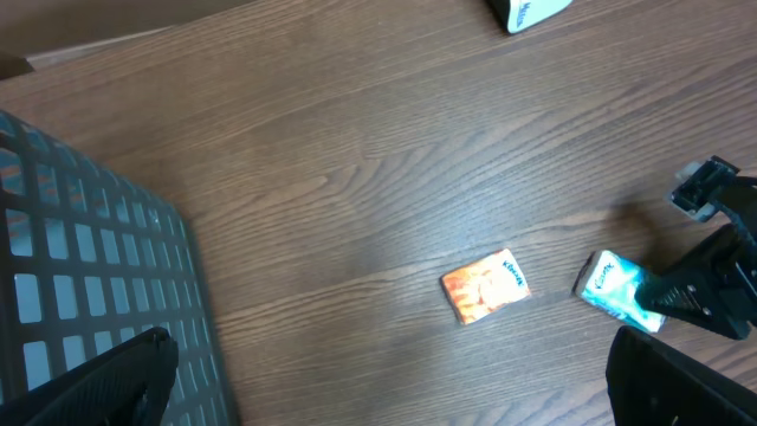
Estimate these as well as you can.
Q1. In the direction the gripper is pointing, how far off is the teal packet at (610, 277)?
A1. About 9.2 inches.

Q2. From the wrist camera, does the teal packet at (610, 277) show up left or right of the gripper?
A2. The answer is right.

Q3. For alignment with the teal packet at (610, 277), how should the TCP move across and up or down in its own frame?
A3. It's 8.8 inches right and 5.7 inches down in the gripper's frame.

